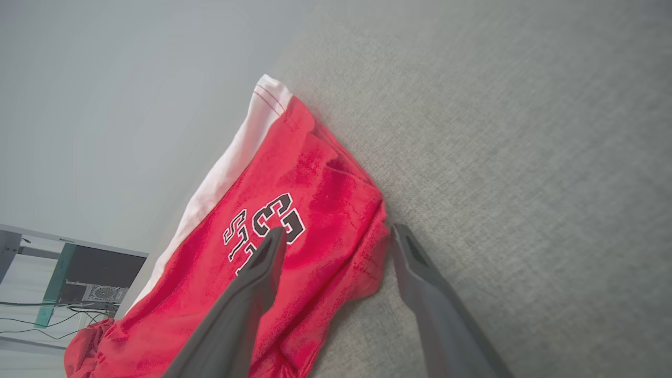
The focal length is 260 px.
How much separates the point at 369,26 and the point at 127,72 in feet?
1.868

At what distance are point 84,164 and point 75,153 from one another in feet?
0.112

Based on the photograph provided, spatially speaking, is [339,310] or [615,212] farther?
[339,310]

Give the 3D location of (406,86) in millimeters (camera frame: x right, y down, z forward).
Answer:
(35, -63, 129)

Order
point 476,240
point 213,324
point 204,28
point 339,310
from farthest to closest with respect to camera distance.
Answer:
point 204,28, point 339,310, point 476,240, point 213,324

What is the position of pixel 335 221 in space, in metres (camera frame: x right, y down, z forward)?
(0.000, 0.004, 0.120)

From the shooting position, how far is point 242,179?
0.593ft

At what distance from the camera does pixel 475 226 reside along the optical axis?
0.089 m

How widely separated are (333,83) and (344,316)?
5.86 inches

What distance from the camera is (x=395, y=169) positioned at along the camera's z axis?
0.117 m

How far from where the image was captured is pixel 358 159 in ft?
0.442

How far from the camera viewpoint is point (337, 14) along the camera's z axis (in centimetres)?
21.9

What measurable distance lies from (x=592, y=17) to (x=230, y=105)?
650mm

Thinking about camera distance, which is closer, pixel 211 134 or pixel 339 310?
pixel 339 310

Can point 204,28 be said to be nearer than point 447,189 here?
No

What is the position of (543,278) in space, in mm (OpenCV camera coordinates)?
(60, 19, 74)

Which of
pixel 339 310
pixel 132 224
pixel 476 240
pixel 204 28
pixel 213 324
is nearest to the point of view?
pixel 213 324

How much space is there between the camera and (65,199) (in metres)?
0.641

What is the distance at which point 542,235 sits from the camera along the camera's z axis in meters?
0.076

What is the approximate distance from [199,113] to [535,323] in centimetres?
69.8

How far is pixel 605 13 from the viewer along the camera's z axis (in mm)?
78

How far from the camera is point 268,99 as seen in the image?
16.9cm

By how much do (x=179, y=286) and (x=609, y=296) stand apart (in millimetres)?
250
